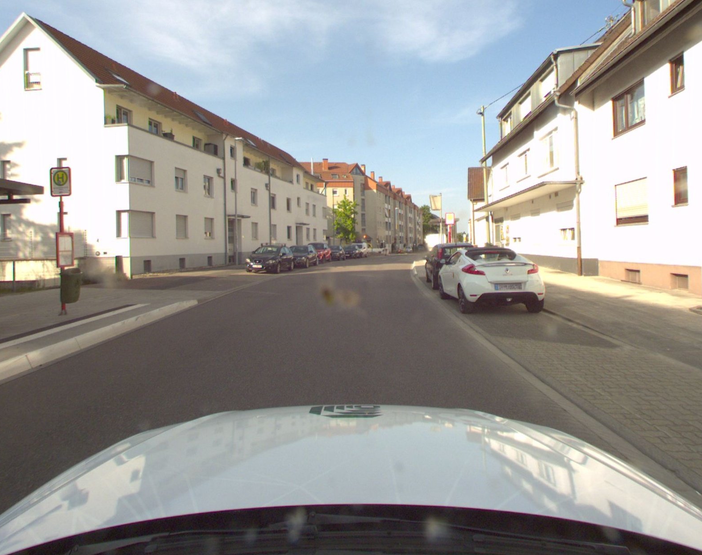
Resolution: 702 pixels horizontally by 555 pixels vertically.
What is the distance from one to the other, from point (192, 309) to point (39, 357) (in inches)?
180

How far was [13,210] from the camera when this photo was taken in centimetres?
2149

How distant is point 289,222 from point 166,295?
98.1ft

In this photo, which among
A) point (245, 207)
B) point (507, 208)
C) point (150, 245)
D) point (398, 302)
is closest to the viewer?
point (398, 302)

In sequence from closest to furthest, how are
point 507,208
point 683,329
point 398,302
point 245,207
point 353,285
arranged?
point 683,329 → point 398,302 → point 353,285 → point 507,208 → point 245,207

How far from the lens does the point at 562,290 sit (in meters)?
12.0

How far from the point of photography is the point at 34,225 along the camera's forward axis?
846 inches

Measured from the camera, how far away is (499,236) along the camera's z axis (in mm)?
26173

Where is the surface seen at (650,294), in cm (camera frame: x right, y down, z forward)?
(717, 37, 1068)

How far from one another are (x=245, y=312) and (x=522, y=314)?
5.97m

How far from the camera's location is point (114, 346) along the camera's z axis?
6.70 metres

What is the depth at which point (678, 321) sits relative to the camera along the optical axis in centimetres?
769

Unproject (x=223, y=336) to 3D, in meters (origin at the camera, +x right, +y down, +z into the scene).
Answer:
(-2.11, 0.94, 7.21)

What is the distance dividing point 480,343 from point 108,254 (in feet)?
67.3

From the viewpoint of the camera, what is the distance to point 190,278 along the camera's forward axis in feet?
61.3

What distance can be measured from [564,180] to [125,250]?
20053 mm

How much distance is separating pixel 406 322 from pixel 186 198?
21.4m

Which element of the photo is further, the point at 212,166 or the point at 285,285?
the point at 212,166

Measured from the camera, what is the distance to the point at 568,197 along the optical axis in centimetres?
1623

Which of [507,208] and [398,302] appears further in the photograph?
[507,208]

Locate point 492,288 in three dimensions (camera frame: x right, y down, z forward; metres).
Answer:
(2.85, 0.19, 8.90)

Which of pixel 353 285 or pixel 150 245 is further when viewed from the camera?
pixel 150 245

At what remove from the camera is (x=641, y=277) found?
12.8m
